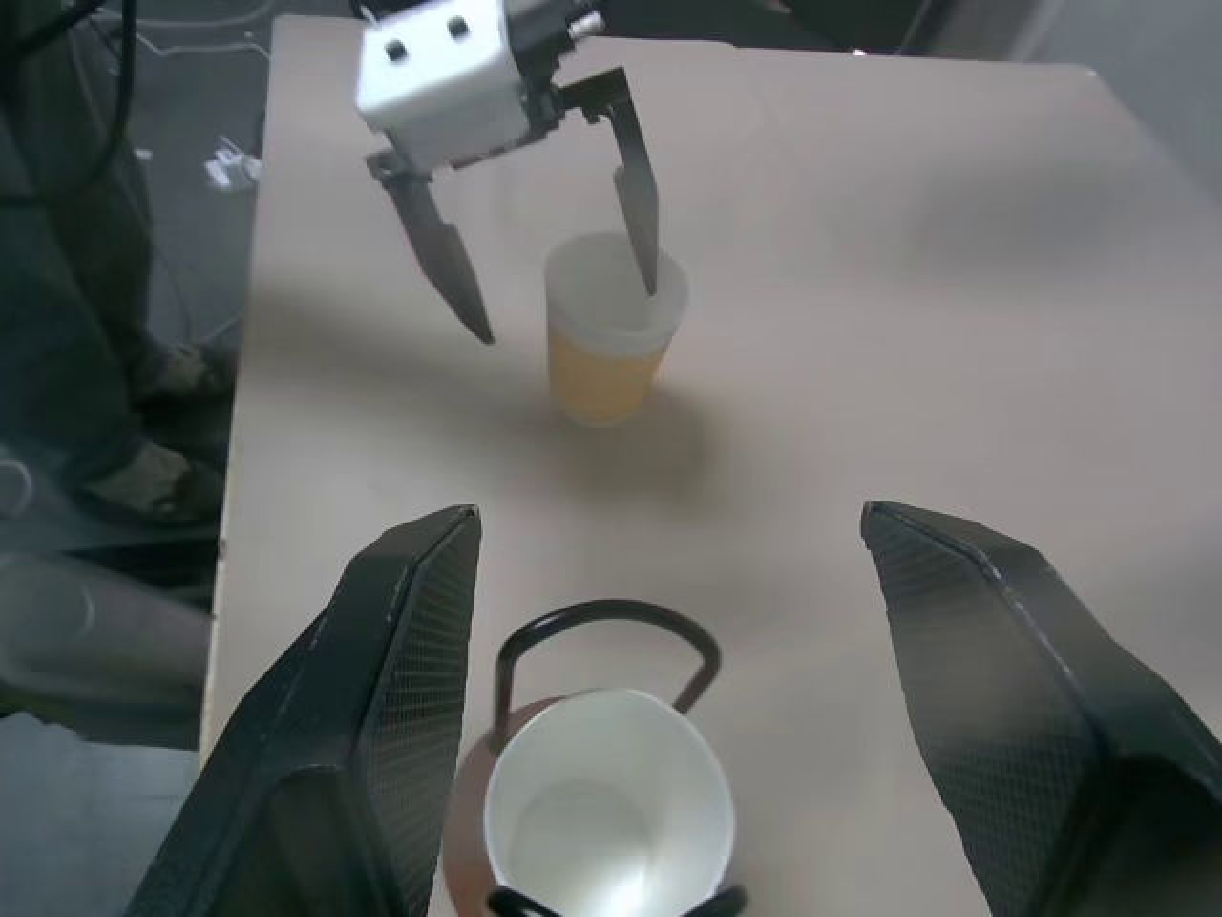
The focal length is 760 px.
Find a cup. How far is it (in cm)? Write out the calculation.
Pixel: (608, 329)
Edge pixels: (548, 330), (676, 330)
Apparent size = 676 − 548 = 128 px
Real size ≈ 5.9 cm
Depth = focal length × real size / apparent size = 760 × 5.9 / 128 = 35.0 cm
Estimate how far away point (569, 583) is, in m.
0.352
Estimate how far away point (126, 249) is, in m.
0.893
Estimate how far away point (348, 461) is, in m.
0.377
